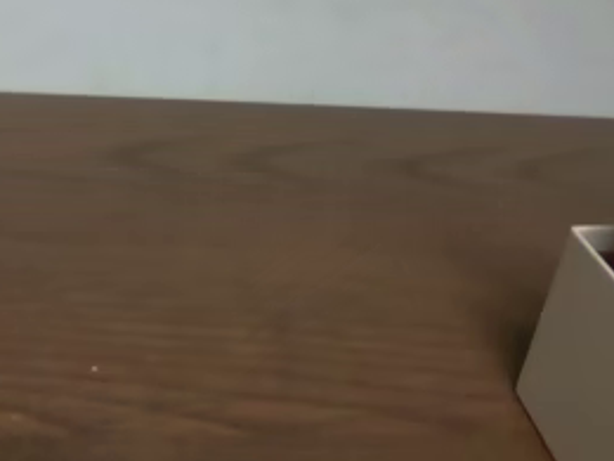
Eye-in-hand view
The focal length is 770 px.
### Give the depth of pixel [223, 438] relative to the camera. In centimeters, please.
31.9

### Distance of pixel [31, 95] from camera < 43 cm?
No.

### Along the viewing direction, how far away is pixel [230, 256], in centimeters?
43.1

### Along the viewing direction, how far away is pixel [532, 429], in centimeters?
34.8

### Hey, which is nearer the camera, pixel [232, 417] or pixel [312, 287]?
pixel [232, 417]

